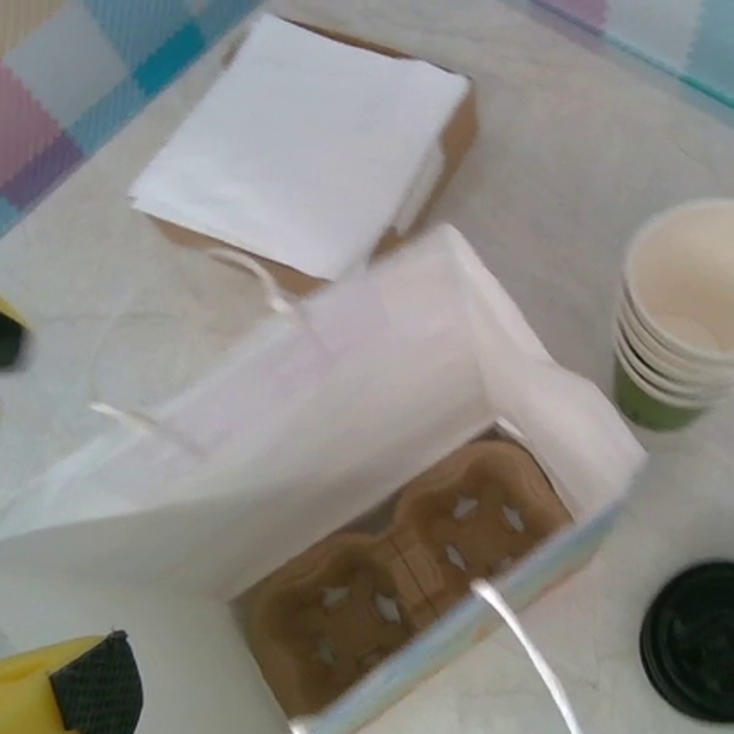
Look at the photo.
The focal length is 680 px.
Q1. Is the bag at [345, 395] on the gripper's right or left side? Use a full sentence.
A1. Relative to my fingers, the bag at [345, 395] is on my left.

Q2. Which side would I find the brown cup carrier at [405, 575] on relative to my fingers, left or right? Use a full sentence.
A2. The brown cup carrier at [405, 575] is positioned to the gripper's left.

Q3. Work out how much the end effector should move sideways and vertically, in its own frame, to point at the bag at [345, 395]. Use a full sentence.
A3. Aligning the claw with the bag at [345, 395] in the gripper's own frame takes 5.3 cm to the left and 5.5 cm down.

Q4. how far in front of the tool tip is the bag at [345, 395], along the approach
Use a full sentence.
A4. For the fingertips to be even with the bag at [345, 395], the arm must advance 20.9 cm.

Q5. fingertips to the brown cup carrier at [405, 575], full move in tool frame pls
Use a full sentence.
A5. Using the gripper's own axes, the move from the fingertips to the brown cup carrier at [405, 575] is 3.6 cm to the left, 21.1 cm down and 27.3 cm forward.

